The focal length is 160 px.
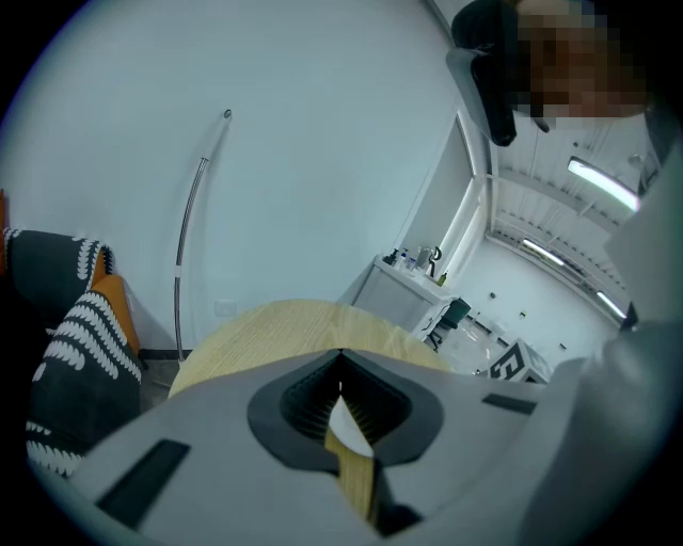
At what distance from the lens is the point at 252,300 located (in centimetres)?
71.1

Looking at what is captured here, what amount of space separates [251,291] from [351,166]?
2.423 feet

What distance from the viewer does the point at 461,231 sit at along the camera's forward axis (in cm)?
234.7

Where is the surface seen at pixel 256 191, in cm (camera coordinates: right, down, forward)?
(-29.9, -28.9, 49.8)

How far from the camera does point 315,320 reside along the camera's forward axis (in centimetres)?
38.2

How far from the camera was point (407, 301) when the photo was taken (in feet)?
2.909

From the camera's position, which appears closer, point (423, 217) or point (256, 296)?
point (256, 296)

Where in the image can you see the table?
(287, 319)

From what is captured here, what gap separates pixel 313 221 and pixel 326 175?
0.206 metres

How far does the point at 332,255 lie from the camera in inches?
33.94

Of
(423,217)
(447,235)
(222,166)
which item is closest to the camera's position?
(222,166)

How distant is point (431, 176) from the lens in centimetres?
102.5

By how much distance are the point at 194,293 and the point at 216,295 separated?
91mm

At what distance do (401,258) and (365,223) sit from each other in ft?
1.112

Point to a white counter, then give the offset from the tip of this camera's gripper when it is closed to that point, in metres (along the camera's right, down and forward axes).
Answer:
[411,271], offset (0.582, -0.064, 1.175)

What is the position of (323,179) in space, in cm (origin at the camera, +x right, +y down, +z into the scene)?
(-7.1, -39.2, 62.1)

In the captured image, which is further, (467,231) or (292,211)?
(467,231)

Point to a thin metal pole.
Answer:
(188, 212)

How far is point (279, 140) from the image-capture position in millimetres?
445

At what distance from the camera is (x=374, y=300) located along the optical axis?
1.055 m
